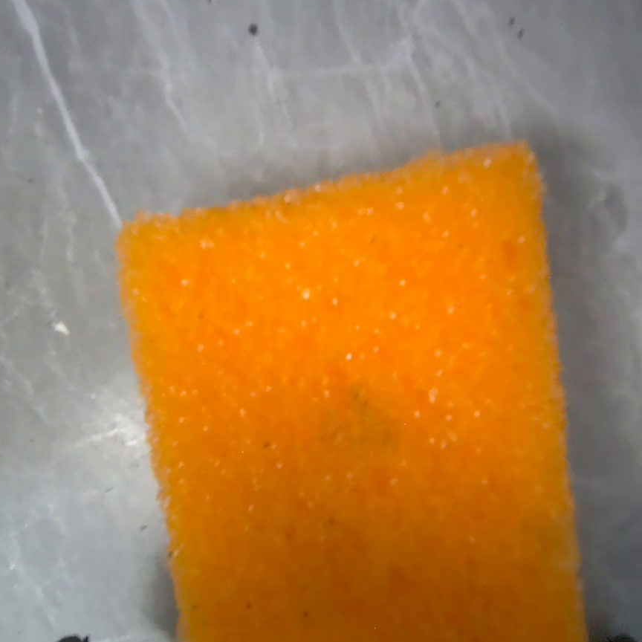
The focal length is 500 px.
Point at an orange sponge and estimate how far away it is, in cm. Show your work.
Position in the image: (341, 315)
Edge pixels: (169, 529), (569, 488)
Apparent size = sqrt((569 - 169)^2 + (529 - 488)^2) = 402 px
True size ≈ 6.8 cm
Distance from the camera = focal length * true size / apparent size = 500 * 6.8 / 402 = 8.5 cm
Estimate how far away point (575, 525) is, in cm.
9.6
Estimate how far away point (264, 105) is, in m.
0.097
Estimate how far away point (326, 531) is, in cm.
8.3
